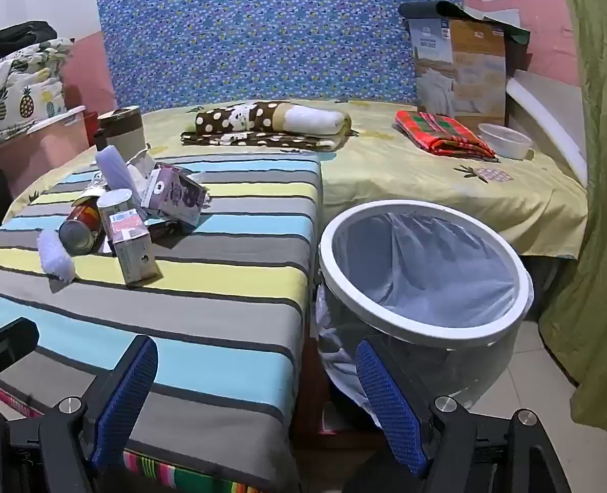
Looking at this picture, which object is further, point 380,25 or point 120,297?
point 380,25

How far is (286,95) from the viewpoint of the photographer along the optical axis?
147.5 cm

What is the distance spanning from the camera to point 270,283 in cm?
29.2

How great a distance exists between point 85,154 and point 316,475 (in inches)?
50.71

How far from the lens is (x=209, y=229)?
0.37m

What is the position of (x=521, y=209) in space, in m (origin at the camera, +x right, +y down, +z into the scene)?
(0.568, -0.100, 0.668)

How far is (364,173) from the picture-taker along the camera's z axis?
28.05 inches

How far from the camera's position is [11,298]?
0.25 meters

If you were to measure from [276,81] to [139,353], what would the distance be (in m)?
1.60

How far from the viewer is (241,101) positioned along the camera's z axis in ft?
4.84

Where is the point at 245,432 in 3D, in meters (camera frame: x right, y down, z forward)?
(-0.033, 0.116, 0.171)

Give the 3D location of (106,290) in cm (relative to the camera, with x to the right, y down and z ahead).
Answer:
(-19.8, 4.4, 27.5)

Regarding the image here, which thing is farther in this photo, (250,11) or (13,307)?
(250,11)

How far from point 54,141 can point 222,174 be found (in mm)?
1032

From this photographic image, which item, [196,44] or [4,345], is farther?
[196,44]

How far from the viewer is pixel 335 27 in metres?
1.27

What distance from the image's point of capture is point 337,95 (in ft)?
4.83

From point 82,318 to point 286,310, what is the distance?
0.19 meters

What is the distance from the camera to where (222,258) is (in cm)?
32.2

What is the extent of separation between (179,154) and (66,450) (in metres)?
0.92

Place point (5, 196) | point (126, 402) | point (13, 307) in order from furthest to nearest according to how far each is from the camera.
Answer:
point (5, 196) → point (13, 307) → point (126, 402)

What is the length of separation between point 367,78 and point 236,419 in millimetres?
1612

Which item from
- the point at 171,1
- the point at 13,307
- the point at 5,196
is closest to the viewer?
the point at 13,307
